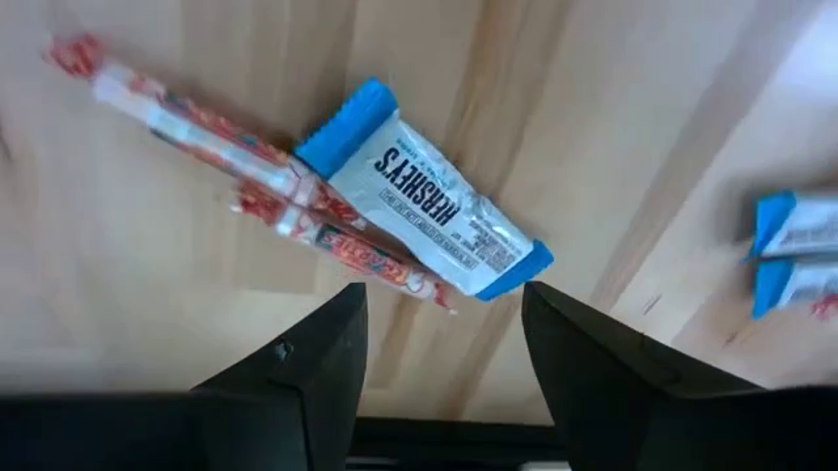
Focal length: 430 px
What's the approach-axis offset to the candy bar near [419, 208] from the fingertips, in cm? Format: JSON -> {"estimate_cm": 3.3}
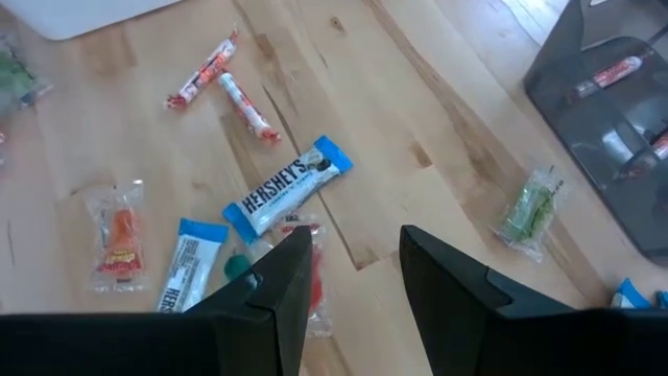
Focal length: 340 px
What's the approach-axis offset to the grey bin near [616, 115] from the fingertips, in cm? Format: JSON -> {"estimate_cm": 11.5}
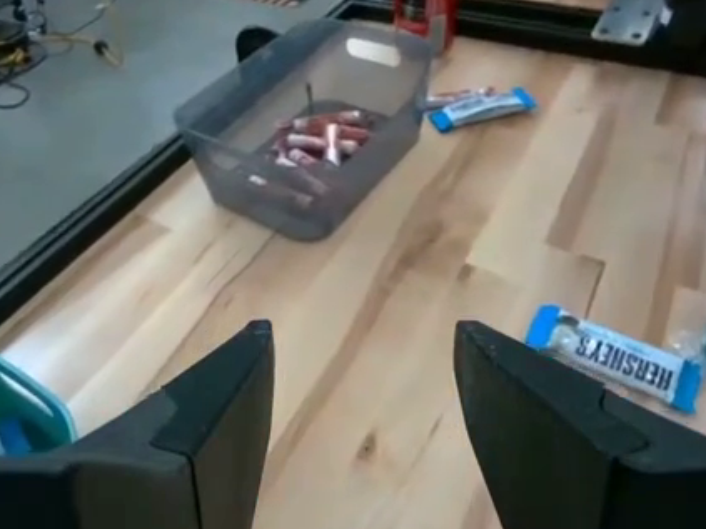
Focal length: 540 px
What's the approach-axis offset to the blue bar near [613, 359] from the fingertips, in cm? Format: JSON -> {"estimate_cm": 17.8}
